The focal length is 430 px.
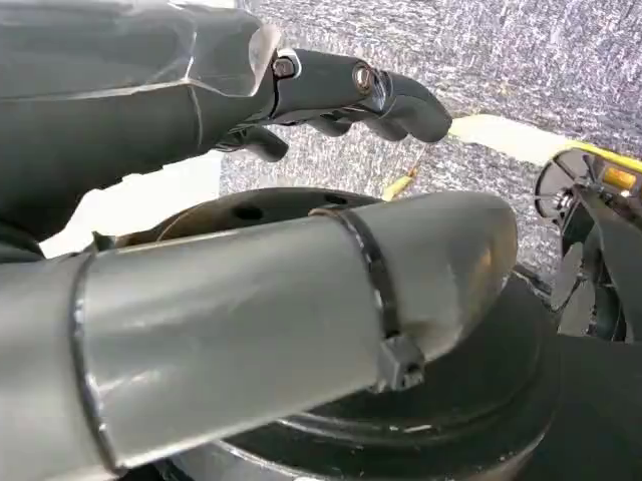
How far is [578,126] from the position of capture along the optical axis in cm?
45.6

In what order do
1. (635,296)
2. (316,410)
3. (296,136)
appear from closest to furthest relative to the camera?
1. (316,410)
2. (635,296)
3. (296,136)

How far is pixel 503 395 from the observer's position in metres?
0.078

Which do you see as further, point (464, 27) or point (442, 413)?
point (464, 27)

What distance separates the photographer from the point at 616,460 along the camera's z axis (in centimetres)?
12.0

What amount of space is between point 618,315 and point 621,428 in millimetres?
106

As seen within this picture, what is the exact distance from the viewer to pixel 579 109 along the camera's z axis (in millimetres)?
452

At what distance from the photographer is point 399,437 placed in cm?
6.9

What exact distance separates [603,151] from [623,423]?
40.1 centimetres

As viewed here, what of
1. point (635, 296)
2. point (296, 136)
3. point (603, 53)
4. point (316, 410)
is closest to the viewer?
point (316, 410)

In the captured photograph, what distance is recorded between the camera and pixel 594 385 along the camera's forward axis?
0.144 meters

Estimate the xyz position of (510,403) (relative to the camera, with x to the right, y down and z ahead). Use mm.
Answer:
(36, 31, 79)

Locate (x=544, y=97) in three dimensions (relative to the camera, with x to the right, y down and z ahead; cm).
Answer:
(25.4, -16.3, 47.6)

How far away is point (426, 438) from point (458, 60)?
566 millimetres

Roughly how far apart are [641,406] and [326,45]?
2.287 ft

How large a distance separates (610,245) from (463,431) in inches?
10.35

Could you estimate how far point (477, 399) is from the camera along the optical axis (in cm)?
7.7

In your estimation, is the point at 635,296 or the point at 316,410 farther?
the point at 635,296

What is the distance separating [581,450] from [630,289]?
0.146m

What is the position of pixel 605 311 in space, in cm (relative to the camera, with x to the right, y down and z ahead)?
(15.3, 3.8, 22.3)

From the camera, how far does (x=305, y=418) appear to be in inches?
2.70

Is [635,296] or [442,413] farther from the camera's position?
[635,296]

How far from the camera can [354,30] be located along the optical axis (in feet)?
2.180
